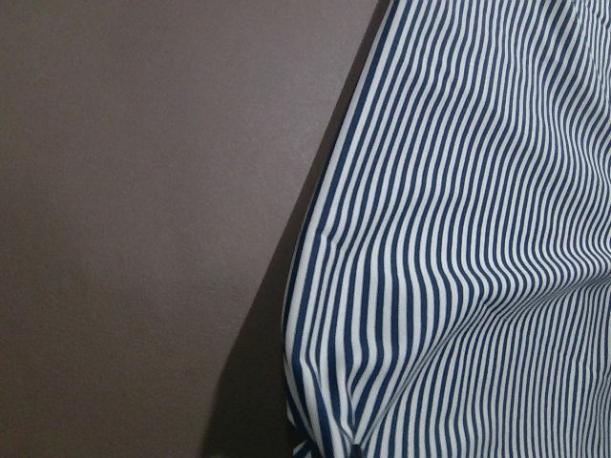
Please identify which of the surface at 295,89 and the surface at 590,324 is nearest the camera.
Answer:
surface at 295,89
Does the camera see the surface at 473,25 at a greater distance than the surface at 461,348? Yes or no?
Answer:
yes
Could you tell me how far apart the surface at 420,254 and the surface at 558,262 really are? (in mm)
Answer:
101
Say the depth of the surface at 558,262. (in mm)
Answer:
248
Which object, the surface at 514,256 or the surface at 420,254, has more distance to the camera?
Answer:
surface at 514,256
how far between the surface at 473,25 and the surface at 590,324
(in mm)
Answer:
189
